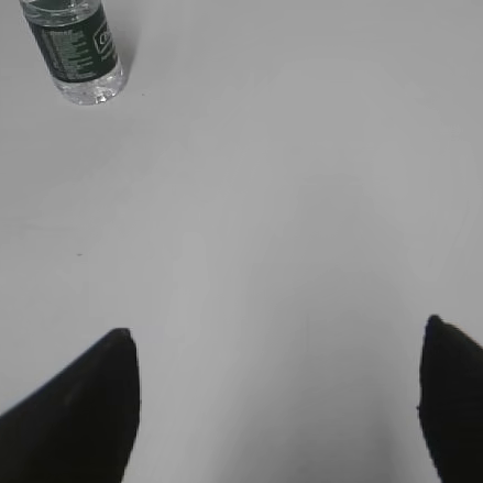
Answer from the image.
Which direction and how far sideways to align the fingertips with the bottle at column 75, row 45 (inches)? left: 6.1 inches
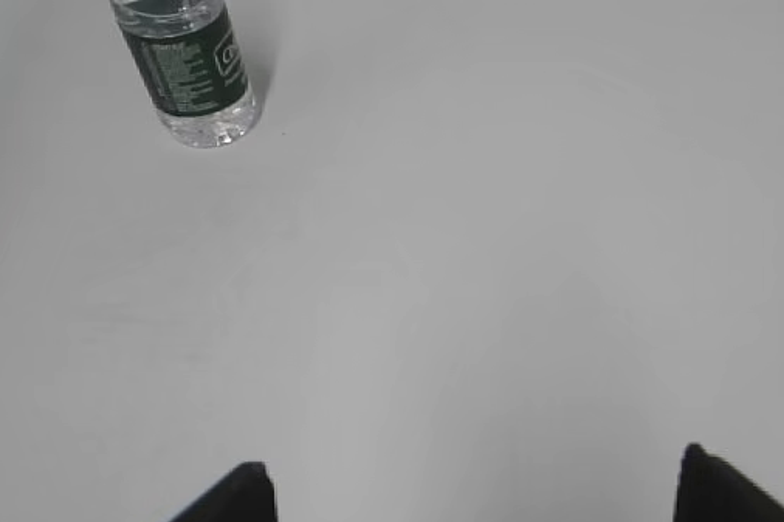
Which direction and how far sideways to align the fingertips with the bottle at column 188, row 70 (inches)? left: 6.2 inches
